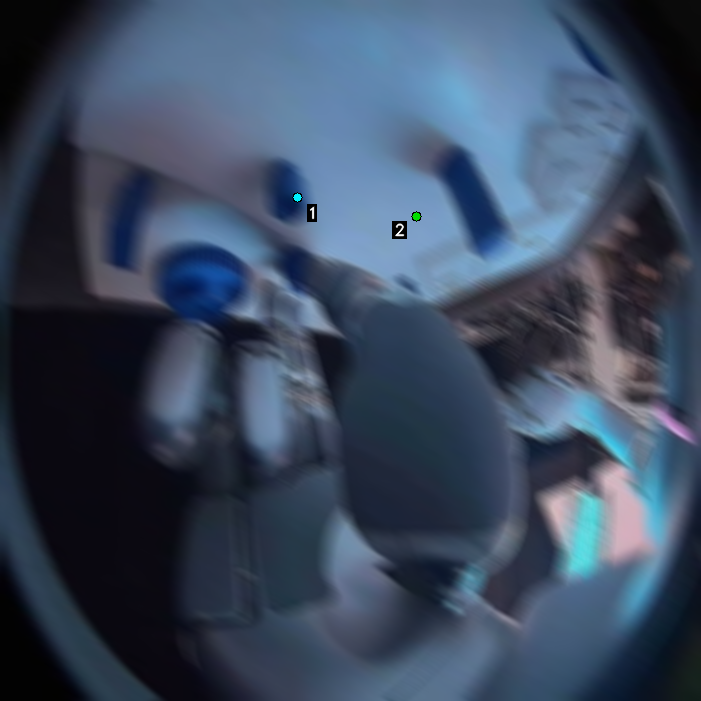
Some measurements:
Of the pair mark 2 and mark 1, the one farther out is mark 2.
